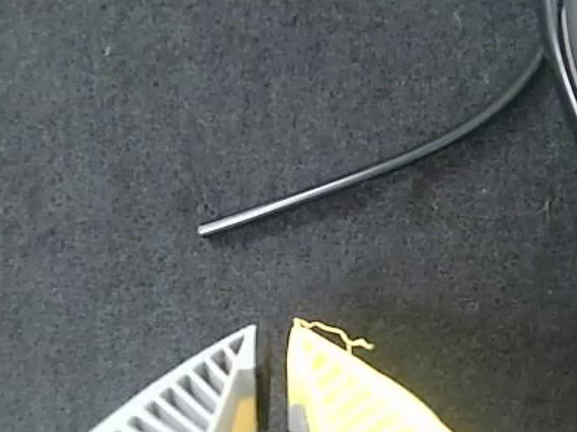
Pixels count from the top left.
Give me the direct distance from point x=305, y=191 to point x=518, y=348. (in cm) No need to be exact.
about 6 centimetres
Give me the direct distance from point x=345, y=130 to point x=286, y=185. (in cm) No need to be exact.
about 2 centimetres
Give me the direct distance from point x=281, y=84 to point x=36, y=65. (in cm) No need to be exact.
about 6 centimetres
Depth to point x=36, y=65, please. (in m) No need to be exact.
about 0.17 metres
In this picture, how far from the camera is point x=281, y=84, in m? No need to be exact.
about 0.16 metres
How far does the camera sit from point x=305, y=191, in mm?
about 151 millimetres
